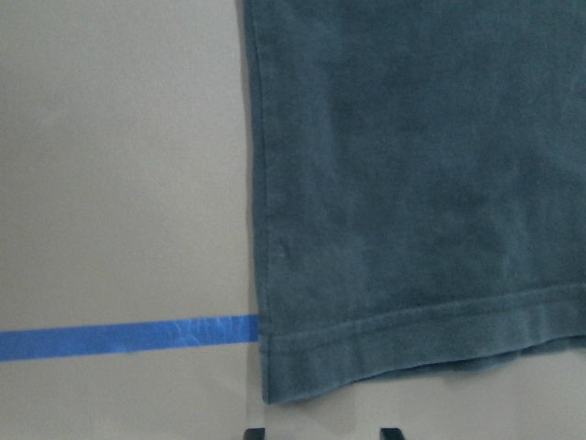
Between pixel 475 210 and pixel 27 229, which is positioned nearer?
pixel 27 229

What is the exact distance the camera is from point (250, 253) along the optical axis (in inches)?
6.28

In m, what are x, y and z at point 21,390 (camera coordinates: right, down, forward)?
(-0.092, 0.056, 0.143)

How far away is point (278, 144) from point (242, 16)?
0.051 metres

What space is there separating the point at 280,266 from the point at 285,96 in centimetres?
6.4

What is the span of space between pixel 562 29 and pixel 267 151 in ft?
0.477

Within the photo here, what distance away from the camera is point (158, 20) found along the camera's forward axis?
0.155 m

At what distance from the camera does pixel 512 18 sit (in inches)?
7.22

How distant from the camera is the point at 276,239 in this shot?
0.157 metres

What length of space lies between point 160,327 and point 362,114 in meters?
0.111

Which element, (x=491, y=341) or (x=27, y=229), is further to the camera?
(x=491, y=341)

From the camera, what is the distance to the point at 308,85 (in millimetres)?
164

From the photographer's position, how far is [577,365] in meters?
0.185

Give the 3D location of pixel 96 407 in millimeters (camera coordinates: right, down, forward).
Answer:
(-68, 64, 147)

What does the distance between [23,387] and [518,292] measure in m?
0.190

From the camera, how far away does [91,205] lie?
0.489 ft

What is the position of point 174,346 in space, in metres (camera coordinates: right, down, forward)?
(-0.043, 0.045, 0.153)

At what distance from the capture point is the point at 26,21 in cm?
14.7

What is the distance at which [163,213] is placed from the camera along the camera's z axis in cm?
15.4

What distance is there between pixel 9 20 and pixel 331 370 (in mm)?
168

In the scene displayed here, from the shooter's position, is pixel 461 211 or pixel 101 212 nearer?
pixel 101 212
